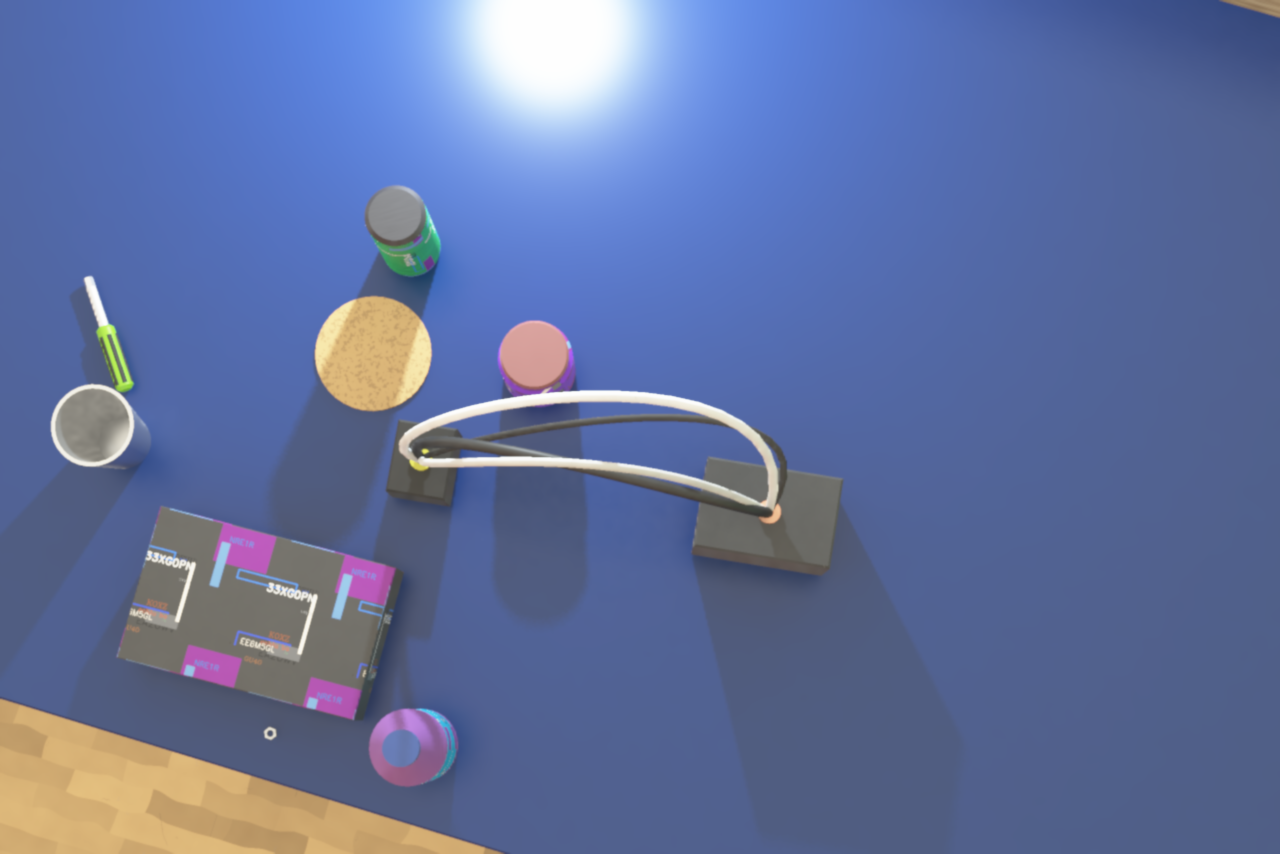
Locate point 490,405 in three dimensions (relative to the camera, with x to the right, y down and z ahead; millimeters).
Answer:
(-114, -16, 1623)

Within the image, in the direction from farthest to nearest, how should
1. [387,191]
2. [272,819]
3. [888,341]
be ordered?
[272,819], [888,341], [387,191]

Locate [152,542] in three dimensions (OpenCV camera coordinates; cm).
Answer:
(-42.2, 10.0, 183.9)

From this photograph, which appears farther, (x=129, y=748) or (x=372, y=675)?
(x=129, y=748)

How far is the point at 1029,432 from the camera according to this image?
6.283ft

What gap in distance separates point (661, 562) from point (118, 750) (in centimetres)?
95.0

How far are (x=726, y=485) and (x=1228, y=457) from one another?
466 mm

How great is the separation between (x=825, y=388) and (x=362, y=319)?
1.391 feet

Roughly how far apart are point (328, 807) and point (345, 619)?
30.40 inches

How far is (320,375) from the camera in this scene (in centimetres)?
192.0

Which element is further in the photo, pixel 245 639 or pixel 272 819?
pixel 272 819

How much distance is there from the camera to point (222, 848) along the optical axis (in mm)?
2530

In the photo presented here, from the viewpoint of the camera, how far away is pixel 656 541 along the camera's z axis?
1903mm

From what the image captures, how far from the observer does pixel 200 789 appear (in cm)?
253.9

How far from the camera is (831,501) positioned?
1.814 m

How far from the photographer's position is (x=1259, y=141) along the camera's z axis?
1.951 meters

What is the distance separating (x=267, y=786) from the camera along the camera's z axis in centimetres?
254.0
